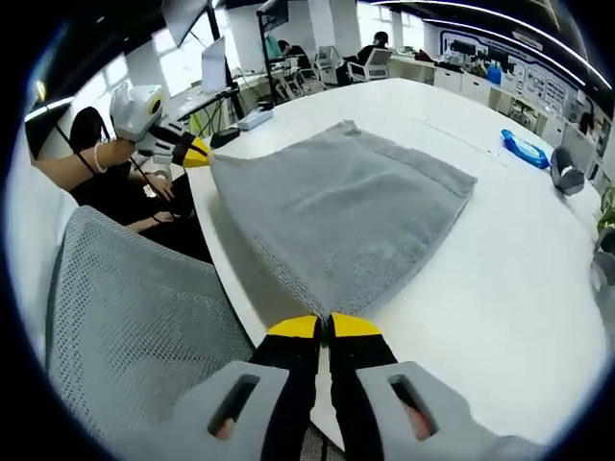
Roughly how much farther back than the spot at pixel (172, 278) is the towel at (336, 202)?

About 92 millimeters.

quick check: the spot at pixel (185, 295) or the spot at pixel (191, 96) closer to cam?

The spot at pixel (185, 295).

From the camera, how far is the spot at pixel (280, 84)?

About 1865 millimeters.

What's the straight distance from the spot at pixel (415, 177) over to the towel at (336, 202)?

About 138 millimeters.

